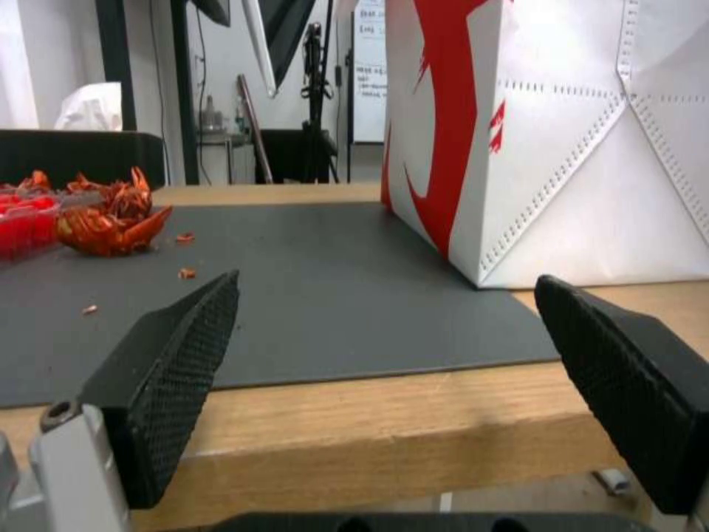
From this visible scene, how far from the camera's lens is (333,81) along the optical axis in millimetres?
2474

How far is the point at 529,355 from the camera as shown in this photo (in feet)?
0.51

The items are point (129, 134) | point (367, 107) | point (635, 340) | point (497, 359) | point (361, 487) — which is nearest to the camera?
point (635, 340)

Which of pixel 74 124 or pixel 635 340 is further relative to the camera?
pixel 74 124

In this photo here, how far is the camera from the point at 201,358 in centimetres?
9.3

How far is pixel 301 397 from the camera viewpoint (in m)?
0.13

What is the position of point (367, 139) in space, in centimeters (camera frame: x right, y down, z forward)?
(8.7, -69.3, 253.9)

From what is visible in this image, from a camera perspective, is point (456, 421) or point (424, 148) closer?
point (456, 421)

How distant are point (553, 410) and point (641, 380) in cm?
5.1

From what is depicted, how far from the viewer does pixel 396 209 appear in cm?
39.1

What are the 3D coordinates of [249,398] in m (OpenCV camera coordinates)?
(-0.038, 0.035, 0.130)

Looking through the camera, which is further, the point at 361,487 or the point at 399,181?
the point at 399,181

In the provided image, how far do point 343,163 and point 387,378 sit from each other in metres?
2.55

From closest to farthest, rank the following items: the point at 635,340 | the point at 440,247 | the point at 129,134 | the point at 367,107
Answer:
the point at 635,340, the point at 440,247, the point at 129,134, the point at 367,107

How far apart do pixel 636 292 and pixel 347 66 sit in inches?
97.44

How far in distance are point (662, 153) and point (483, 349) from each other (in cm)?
15.5

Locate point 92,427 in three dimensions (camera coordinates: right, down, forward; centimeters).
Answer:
(-4.7, 2.1, 6.4)

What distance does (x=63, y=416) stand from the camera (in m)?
0.07

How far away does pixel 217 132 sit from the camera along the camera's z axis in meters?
1.74

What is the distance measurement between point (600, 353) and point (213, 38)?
2.85 meters

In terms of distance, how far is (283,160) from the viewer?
2.72 meters

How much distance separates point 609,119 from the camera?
202mm

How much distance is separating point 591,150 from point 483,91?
6.8cm
